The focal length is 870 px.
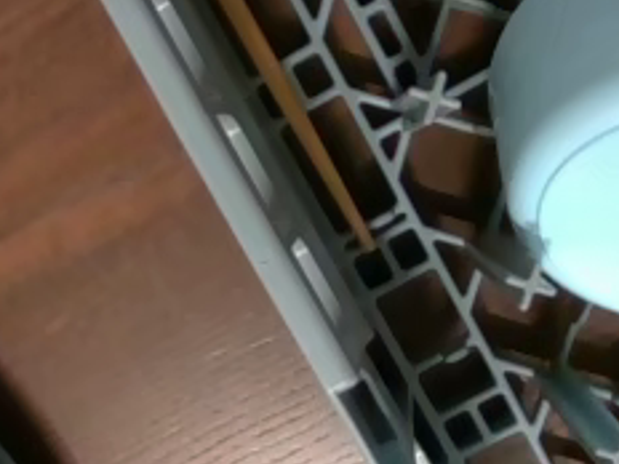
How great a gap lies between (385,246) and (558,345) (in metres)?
0.071

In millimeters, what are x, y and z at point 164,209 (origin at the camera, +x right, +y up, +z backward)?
(-53, 8, -321)

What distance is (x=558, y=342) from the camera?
30.3 cm

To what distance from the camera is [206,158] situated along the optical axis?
217 millimetres

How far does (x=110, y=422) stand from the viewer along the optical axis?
331mm

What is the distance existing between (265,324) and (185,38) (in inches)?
4.86

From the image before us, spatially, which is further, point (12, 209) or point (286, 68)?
point (12, 209)

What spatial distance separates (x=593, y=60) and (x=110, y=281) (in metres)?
0.194

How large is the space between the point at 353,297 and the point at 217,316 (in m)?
0.075

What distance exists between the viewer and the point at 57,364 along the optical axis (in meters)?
0.329

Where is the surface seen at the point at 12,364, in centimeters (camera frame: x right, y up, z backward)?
(-11.5, -5.1, -33.0)

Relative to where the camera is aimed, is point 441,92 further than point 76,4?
No

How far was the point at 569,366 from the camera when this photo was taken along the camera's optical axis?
294 millimetres

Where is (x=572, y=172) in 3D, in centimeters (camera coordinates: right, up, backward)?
(6.4, 1.4, -21.4)

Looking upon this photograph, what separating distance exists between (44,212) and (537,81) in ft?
0.621

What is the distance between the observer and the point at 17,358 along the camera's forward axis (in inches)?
12.97

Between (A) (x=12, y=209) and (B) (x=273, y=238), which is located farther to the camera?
(A) (x=12, y=209)

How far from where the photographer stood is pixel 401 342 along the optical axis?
30.7 cm

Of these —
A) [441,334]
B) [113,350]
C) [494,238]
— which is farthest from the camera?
[113,350]

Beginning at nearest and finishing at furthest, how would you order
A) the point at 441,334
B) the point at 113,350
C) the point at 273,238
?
the point at 273,238
the point at 441,334
the point at 113,350

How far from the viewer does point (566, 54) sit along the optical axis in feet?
0.690

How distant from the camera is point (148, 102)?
31.7cm

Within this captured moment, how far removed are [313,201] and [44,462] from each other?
0.496 feet
